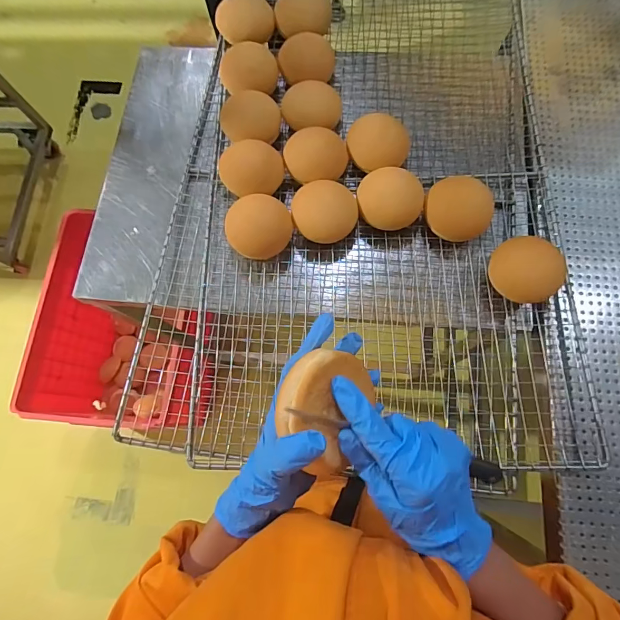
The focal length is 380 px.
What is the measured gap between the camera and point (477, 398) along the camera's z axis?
1.679 feet

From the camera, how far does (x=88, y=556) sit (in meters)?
1.27

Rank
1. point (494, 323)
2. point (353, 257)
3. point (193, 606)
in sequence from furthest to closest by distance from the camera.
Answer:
point (353, 257) > point (494, 323) > point (193, 606)

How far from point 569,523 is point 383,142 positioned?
0.59m

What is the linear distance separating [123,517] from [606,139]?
1.66m

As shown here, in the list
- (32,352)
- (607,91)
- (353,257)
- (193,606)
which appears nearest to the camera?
(193,606)

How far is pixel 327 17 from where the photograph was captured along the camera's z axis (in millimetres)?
705

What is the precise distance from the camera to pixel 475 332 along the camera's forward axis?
0.54 meters

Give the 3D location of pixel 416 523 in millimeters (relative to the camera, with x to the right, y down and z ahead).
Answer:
(74, 147, 259)

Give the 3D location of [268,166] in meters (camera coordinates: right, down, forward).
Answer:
(-0.061, -0.216, 0.590)

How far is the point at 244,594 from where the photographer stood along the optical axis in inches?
9.65

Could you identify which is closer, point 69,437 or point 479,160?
point 479,160

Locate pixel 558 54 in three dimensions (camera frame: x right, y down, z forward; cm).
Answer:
(44.1, -45.2, 68.3)

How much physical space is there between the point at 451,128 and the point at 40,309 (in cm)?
116.4

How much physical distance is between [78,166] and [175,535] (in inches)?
75.95

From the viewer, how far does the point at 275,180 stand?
0.60 meters

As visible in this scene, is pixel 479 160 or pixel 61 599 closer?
pixel 479 160

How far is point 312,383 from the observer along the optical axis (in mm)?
283

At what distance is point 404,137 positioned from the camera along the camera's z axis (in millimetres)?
601

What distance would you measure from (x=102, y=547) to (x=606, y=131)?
1748mm

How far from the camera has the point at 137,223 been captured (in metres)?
0.65

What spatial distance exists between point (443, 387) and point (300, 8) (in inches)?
27.07

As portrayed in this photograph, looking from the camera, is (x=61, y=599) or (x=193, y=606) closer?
(x=193, y=606)
